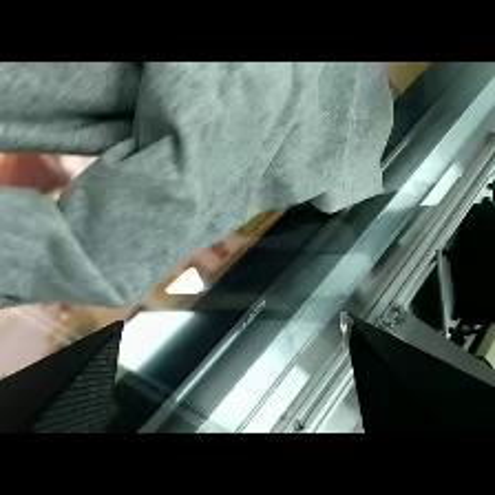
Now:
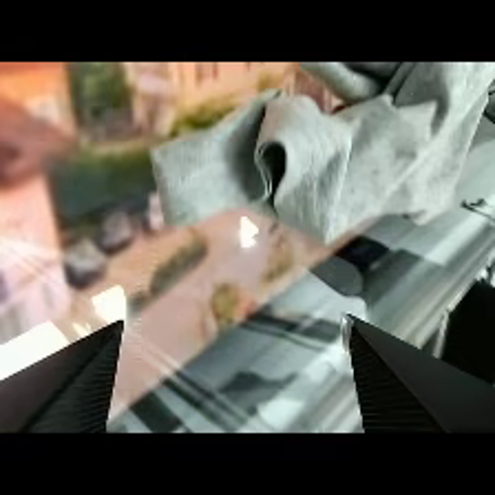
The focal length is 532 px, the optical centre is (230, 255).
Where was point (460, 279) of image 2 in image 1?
[454, 212]
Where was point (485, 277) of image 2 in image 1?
[488, 196]
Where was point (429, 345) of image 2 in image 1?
[435, 292]
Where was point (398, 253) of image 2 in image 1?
[340, 221]
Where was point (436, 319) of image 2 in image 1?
[427, 266]
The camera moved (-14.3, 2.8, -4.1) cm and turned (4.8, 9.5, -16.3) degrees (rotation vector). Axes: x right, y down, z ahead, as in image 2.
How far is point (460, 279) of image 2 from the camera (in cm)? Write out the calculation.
Match in image 1: (454, 212)
Lens distortion: small
With the camera's turn undone = (454, 212) rotated by (-4.8, -9.5, 16.3) degrees = (354, 306)
Disparity in x = 354 - 460 = -106 px
Pixels from centre = 354 - 230 = 124 px
Depth = (focal length * move right - pixels from centre * move ahead) / disparity = (532 * (-14.3) - 124 * (-4.1)) / (-106) = (-7607.6 - (-508.4)) / (-106) = -7099.2 / (-106) = 67.0 cm
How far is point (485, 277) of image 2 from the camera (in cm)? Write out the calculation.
Match in image 1: (488, 196)
Lens distortion: small
With the camera's turn undone = (488, 196) rotated by (-4.8, -9.5, 16.3) degrees = (387, 301)
Disparity in x = 387 - 485 = -98 px
Pixels from centre = 387 - 230 = 157 px
Depth = (focal length * move right - pixels from centre * move ahead) / disparity = (532 * (-14.3) - 157 * (-4.1)) / (-98) = (-7607.6 - (-643.7)) / (-98) = -6963.9 / (-98) = 71.1 cm
